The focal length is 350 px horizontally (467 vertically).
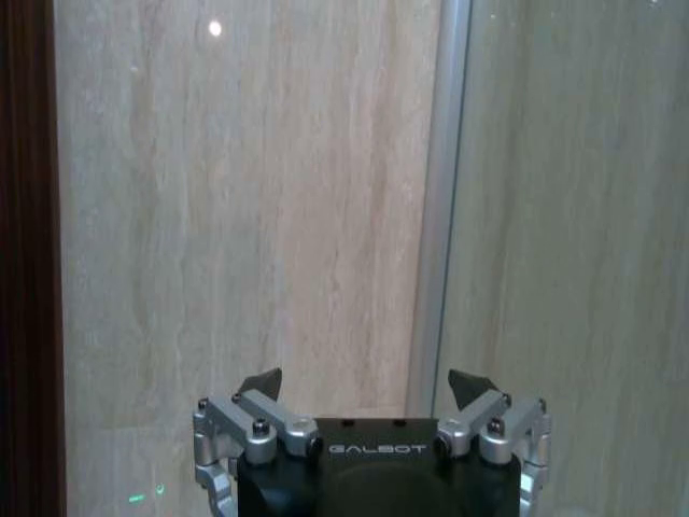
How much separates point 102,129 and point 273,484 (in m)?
0.458

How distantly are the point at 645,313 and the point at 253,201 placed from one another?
90.4 centimetres

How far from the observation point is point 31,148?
389 mm

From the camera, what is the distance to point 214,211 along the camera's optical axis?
479 mm

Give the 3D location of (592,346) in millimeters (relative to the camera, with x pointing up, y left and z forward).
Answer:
(-140, -542, 759)

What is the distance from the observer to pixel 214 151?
470 millimetres

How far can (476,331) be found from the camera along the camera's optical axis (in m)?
0.630

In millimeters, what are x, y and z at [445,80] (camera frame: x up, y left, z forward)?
(218, -154, 548)

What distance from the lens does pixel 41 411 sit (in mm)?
420

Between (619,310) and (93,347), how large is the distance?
1005 mm

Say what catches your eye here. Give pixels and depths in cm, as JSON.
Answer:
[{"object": "wall", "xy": [248, 215], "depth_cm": 49.5}]

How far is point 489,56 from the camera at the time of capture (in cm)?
57.0

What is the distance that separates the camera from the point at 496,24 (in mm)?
576

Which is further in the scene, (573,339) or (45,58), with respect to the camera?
(573,339)

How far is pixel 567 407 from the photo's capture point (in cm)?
75.6

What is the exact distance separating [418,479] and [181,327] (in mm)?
452

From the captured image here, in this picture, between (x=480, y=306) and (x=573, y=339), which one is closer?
(x=480, y=306)

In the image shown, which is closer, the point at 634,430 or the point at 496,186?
the point at 496,186
